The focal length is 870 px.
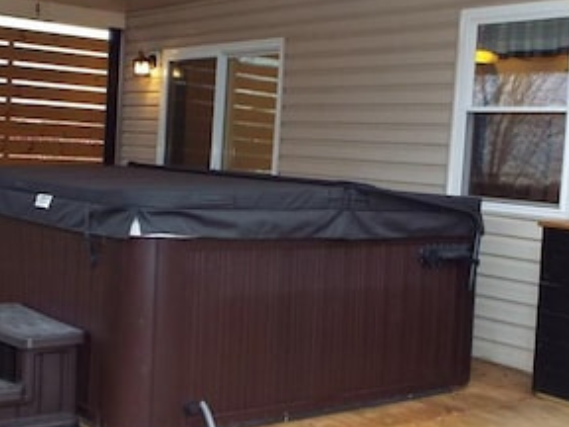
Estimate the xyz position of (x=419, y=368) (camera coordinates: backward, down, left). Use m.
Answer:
(-4.40, 0.78, -0.68)

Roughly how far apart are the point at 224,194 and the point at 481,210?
182 cm

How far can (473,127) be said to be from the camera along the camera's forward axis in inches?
210

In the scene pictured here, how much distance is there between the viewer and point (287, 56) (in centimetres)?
684

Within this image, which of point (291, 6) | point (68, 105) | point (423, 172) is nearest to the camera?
point (423, 172)

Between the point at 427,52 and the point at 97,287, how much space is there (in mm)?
2933

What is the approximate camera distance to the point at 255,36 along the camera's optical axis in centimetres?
718

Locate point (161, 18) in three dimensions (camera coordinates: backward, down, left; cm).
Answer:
(-833, -186, 117)

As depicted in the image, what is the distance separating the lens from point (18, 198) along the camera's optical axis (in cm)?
418

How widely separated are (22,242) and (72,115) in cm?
460

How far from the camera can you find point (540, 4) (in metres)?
4.91

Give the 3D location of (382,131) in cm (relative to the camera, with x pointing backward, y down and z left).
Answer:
(-596, -56, -67)

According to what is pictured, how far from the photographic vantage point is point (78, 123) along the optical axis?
8.69 metres

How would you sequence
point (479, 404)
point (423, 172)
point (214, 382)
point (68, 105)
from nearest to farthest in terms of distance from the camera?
point (214, 382), point (479, 404), point (423, 172), point (68, 105)

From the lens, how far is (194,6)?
7.88m

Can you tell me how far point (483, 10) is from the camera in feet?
17.2

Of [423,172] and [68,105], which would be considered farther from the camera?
[68,105]

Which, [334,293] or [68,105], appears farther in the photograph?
[68,105]

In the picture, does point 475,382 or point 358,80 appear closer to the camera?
point 475,382

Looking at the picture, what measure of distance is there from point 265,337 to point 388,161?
8.03 ft

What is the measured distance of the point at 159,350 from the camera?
11.5 ft

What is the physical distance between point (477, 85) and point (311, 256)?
200 cm

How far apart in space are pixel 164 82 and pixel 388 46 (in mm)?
3008
